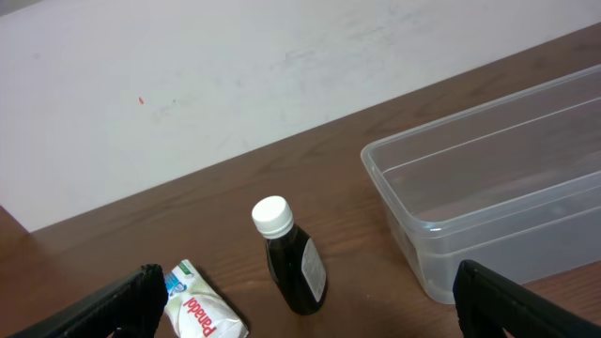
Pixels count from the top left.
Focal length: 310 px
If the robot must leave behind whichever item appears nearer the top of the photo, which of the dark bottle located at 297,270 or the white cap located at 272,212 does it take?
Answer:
The dark bottle.
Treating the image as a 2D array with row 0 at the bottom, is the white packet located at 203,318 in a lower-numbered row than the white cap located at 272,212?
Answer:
Yes.
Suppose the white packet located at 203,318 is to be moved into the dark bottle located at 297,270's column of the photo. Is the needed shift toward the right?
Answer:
Yes.
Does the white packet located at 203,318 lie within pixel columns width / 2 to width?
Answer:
No.
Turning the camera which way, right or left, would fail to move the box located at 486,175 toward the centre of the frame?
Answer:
Left.
